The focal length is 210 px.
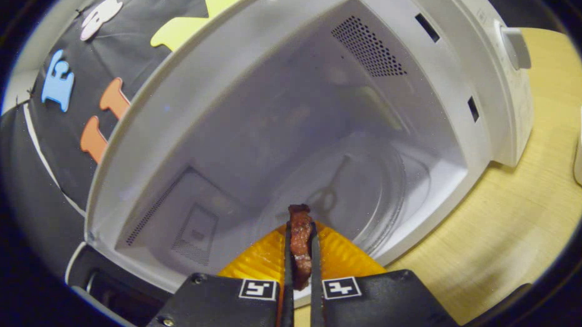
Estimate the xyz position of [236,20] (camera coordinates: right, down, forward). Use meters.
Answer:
(-0.021, -0.060, 0.055)

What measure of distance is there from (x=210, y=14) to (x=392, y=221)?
27.89 inches

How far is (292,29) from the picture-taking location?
6.1 cm

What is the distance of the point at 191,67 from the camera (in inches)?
2.37

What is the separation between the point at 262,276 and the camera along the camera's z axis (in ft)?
0.261

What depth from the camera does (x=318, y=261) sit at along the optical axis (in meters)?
0.091

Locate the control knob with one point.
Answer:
(515, 48)

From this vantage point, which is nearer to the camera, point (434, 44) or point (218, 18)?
point (218, 18)

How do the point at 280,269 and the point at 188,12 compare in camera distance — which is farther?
the point at 188,12

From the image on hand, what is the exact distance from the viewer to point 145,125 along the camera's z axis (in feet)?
0.215

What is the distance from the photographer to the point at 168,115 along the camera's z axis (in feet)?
0.218

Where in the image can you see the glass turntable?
(384, 192)

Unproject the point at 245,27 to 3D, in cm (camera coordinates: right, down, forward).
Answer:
(-1.8, -5.7, 5.7)

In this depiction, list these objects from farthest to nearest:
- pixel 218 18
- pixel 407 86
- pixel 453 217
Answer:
pixel 453 217 → pixel 407 86 → pixel 218 18

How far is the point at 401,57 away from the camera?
93 millimetres

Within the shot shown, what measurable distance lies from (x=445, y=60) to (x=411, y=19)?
37mm

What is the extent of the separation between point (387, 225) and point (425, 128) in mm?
108

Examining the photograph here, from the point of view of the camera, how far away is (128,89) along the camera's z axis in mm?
430
